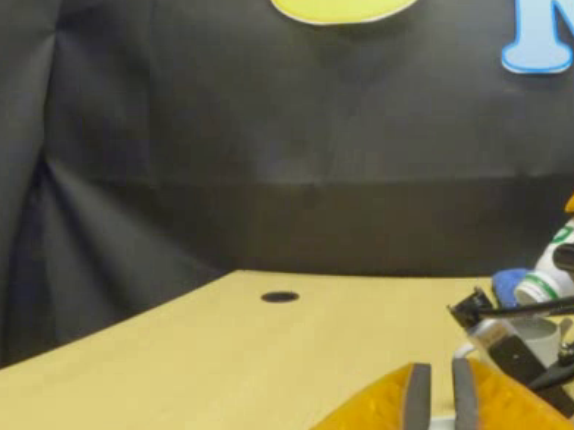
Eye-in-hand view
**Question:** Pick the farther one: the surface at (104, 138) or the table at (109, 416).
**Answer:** the surface at (104, 138)

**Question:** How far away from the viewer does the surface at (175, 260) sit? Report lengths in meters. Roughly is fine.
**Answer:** roughly 0.92 meters

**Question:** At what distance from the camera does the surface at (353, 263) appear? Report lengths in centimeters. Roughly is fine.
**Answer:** roughly 83 centimeters

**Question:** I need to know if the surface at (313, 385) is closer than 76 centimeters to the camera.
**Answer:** yep

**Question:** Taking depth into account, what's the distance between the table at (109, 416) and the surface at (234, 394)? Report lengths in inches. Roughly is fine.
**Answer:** roughly 5 inches

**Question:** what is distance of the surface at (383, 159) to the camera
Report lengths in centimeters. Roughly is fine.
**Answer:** roughly 75 centimeters

